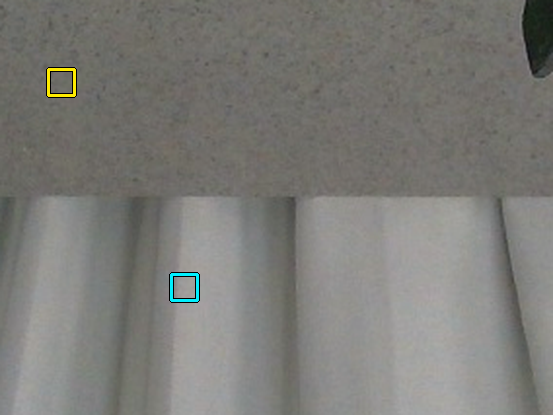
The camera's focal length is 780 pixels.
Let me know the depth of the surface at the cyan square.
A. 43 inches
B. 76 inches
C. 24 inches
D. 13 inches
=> C. 24 inches
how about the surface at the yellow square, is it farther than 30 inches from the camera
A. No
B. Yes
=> A. No
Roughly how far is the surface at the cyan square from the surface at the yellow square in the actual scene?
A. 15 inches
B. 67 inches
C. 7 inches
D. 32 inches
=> C. 7 inches
